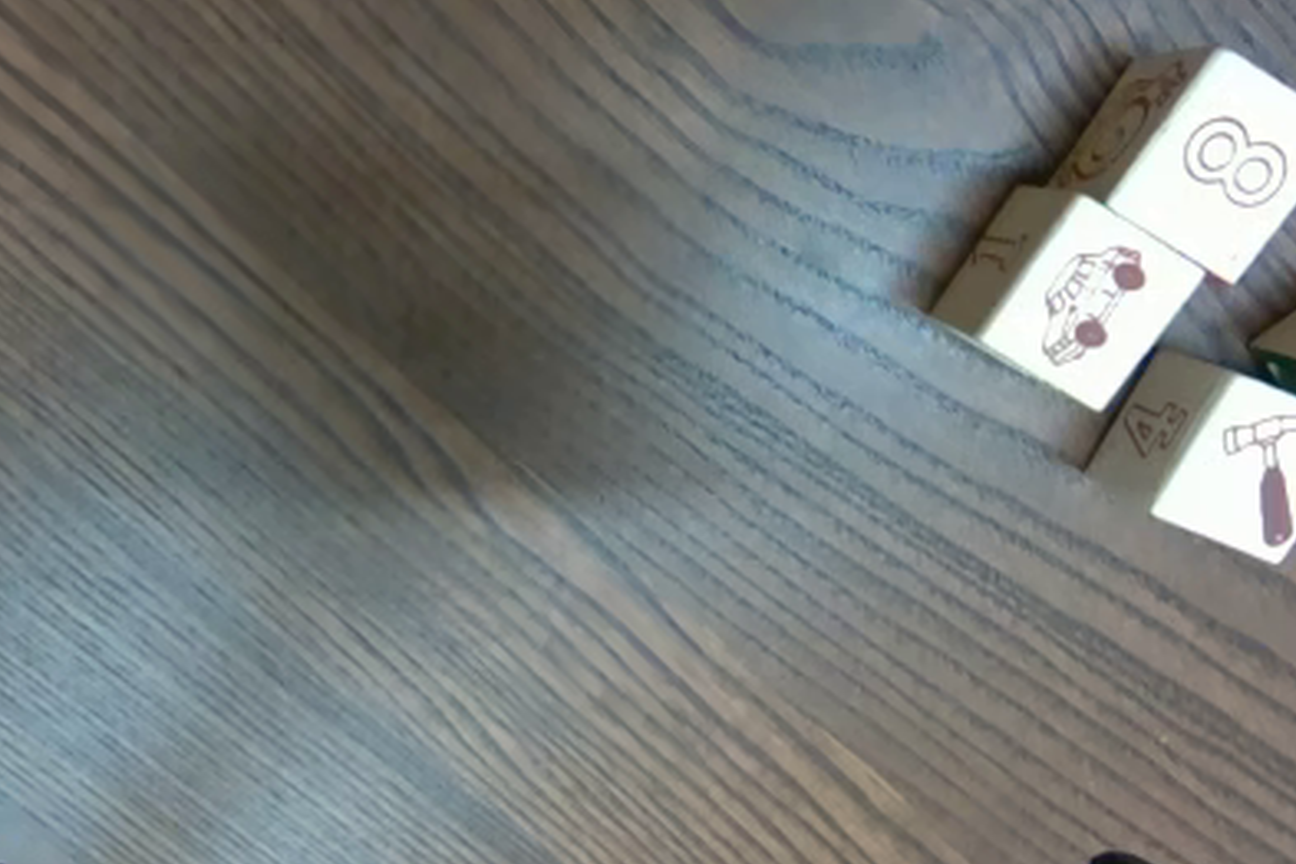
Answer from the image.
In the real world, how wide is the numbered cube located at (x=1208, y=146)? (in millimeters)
The numbered cube located at (x=1208, y=146): about 38 mm.
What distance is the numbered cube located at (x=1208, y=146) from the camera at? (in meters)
I'd estimate 0.185 m.
